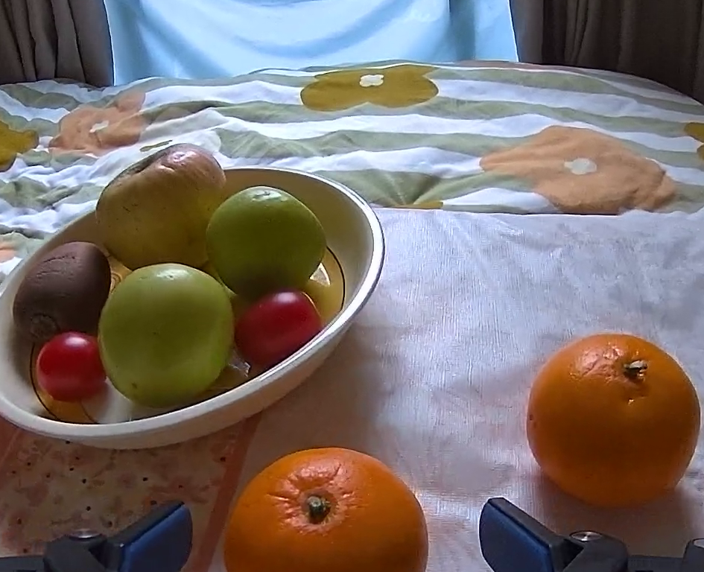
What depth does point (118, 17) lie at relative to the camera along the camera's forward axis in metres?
1.392

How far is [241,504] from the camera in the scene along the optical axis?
0.141 metres

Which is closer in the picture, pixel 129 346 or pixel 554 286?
pixel 129 346

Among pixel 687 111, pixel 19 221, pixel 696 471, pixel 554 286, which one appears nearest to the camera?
pixel 696 471

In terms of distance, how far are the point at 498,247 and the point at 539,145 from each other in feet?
1.989

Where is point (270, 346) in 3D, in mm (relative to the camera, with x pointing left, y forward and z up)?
(31, 211, -23)

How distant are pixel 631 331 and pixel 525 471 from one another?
9.6 cm

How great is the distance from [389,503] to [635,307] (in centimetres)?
17.3

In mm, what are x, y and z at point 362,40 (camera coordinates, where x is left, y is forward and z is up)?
(-32, 1434, 685)

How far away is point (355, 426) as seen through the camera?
7.98 inches

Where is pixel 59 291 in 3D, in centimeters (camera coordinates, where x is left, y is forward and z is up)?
(13.7, 23.7, 0.2)

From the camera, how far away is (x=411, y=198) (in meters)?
0.747

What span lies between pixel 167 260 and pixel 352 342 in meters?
0.101

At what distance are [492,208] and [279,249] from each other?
456 mm

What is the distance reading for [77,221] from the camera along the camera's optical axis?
0.974 feet

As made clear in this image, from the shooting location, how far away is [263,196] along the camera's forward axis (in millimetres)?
243

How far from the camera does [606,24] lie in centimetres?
122.0

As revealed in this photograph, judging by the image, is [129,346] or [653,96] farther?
[653,96]

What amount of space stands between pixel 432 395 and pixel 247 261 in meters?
0.096

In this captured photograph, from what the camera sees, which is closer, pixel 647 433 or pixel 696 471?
pixel 647 433

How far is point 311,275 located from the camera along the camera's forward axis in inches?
9.84

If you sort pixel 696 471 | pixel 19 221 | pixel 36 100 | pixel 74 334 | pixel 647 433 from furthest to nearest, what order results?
pixel 36 100 → pixel 19 221 → pixel 74 334 → pixel 696 471 → pixel 647 433

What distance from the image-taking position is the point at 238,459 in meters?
0.195
